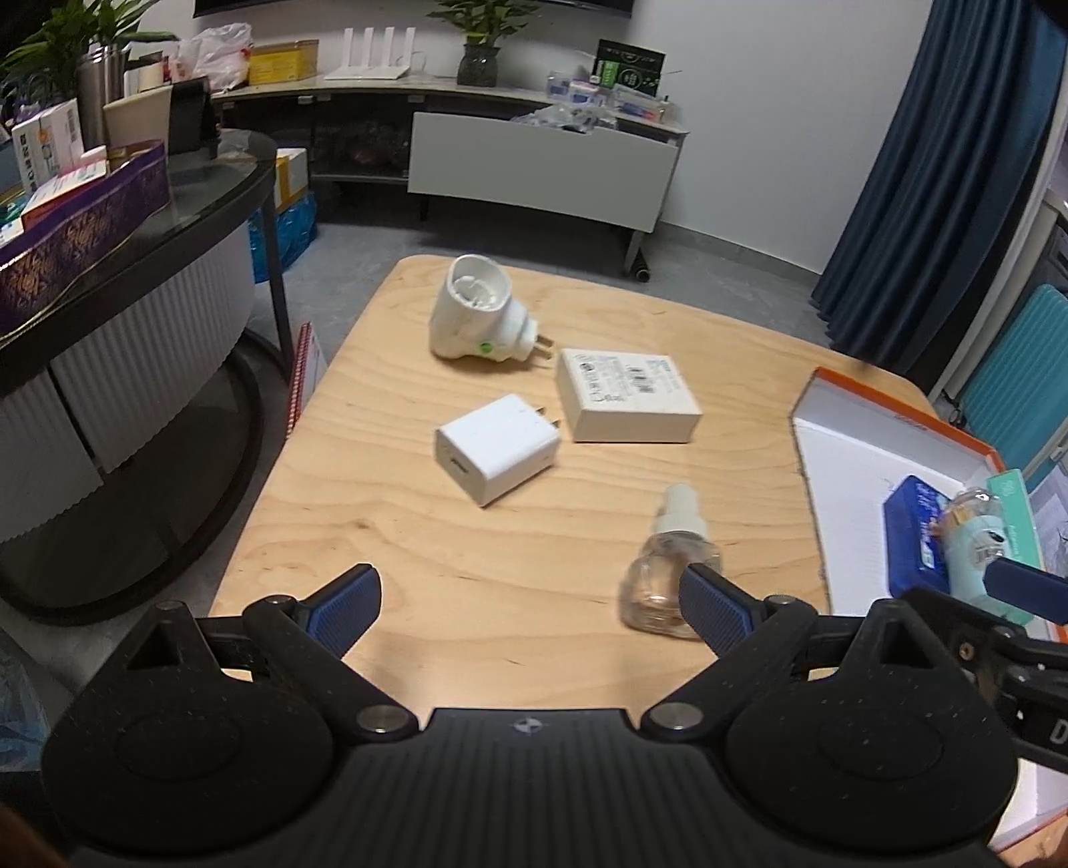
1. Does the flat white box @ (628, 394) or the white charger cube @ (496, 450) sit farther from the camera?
My answer is the flat white box.
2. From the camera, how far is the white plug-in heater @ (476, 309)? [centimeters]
I'd estimate 25.3 cm.
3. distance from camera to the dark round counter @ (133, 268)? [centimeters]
About 24.0 cm from the camera.
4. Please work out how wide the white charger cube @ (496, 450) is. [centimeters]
The white charger cube @ (496, 450): about 5.3 cm.
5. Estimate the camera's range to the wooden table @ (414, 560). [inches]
The depth is 7.9 in.
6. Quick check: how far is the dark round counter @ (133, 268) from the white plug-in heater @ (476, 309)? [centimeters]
It comes to 24.8 cm.
